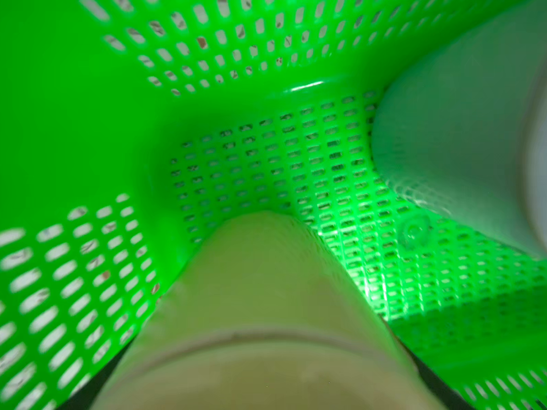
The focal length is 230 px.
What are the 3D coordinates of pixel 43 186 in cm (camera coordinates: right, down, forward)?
(-8.5, -0.7, 8.3)

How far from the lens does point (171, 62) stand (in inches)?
3.50

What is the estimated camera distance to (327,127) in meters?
0.126

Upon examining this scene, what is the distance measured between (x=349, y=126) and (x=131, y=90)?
0.347 feet

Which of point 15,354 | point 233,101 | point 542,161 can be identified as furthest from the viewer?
point 233,101

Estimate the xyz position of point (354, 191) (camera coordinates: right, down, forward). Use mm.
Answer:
(47, -8, 136)

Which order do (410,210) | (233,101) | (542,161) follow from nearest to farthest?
(542,161), (233,101), (410,210)

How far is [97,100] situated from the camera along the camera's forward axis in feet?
0.286

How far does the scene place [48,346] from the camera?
8.2cm

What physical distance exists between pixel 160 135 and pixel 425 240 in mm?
166

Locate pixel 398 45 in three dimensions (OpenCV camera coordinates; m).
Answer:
(0.058, -0.069, 0.107)

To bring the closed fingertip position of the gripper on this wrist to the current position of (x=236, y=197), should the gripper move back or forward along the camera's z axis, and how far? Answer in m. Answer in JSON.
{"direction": "forward", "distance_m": 0.040}

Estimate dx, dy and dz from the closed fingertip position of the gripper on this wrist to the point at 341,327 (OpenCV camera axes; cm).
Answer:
(1.6, -2.4, -4.5)

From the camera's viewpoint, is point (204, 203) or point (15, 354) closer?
point (15, 354)

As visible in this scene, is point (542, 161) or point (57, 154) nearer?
point (542, 161)

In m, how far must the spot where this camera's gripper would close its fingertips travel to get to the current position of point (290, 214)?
0.062

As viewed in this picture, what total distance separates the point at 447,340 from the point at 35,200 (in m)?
0.237

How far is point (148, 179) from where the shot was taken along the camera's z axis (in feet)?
0.425

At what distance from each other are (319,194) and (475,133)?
0.081 meters

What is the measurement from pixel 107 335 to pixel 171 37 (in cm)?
11.9

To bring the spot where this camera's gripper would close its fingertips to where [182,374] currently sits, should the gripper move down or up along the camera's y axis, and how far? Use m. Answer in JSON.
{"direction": "up", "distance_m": 0.019}

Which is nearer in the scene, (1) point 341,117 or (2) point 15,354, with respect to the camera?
(2) point 15,354

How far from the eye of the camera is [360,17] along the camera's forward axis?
88 mm

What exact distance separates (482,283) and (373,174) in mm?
102

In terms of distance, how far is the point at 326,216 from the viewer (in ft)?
0.457

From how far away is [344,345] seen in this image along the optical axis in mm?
47

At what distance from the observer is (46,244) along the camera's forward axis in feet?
0.273
